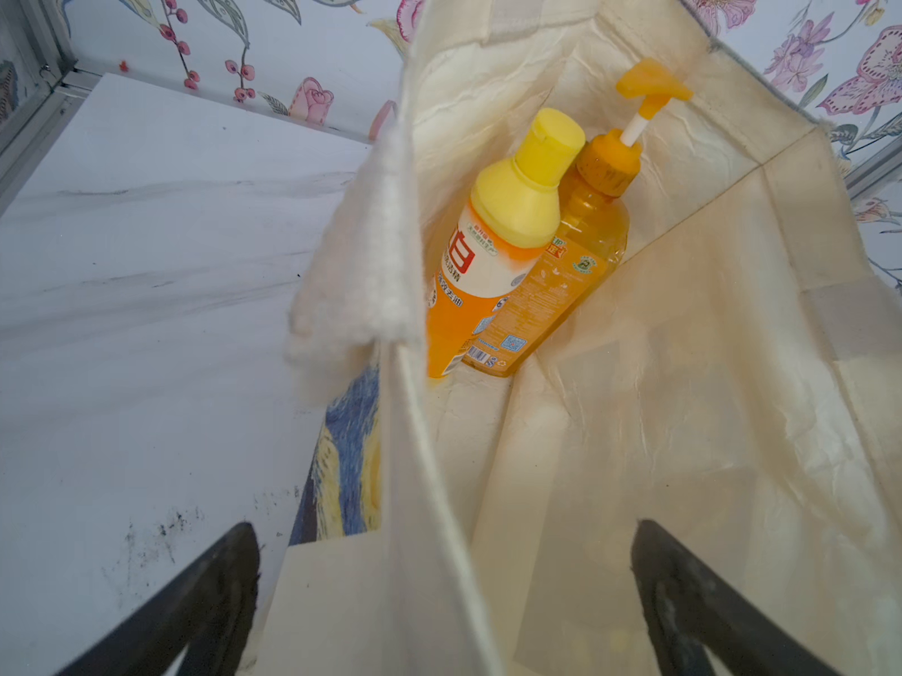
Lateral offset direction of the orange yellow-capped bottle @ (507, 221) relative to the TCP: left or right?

For the orange yellow-capped bottle @ (507, 221), it's right.

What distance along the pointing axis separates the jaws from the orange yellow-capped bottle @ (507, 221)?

14.0 centimetres forward.

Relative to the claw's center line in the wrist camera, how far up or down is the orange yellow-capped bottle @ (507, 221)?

Roughly 4.5 centimetres up.

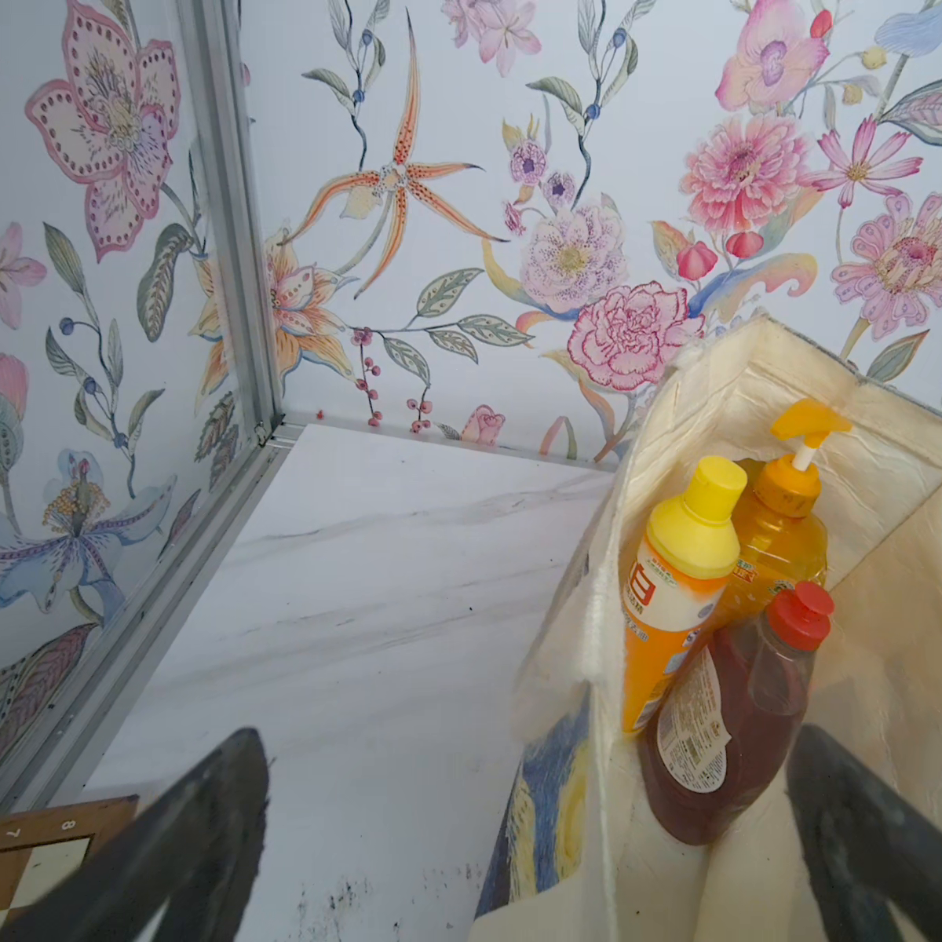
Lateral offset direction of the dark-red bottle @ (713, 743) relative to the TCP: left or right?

For the dark-red bottle @ (713, 743), it's right.

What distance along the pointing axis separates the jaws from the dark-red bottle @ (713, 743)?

14.9 centimetres forward.

